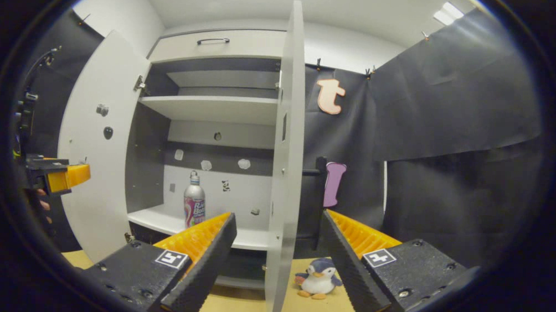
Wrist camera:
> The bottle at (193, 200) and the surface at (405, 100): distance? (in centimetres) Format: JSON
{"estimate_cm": 100.8}
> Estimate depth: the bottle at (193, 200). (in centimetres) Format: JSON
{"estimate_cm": 40.1}
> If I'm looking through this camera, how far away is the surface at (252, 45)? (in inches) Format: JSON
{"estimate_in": 17.5}
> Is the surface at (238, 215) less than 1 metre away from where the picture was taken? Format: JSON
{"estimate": true}
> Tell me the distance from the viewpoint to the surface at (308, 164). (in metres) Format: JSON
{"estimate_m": 0.896}
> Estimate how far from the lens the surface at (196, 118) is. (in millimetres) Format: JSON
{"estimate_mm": 614}
